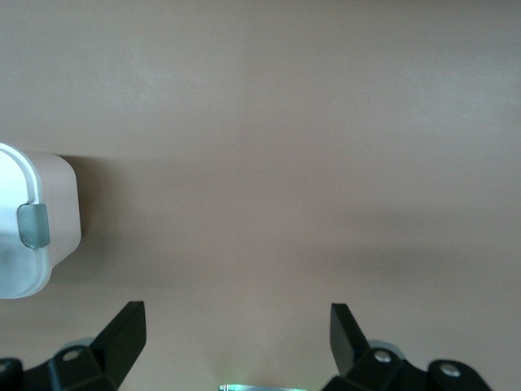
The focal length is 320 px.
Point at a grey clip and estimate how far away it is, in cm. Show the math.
Position in the image: (35, 226)
Opposite edges: (31, 203), (36, 249)
Size in the image = √((36 − 31)² + (249 − 203)²) = 46 px
Real size ≈ 6.6 cm
Distance = focal length × real size ÷ size in the image = 320 × 6.6 ÷ 46 = 45.9 cm
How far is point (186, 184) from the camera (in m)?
0.595
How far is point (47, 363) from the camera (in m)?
0.110
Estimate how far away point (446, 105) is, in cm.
55.6
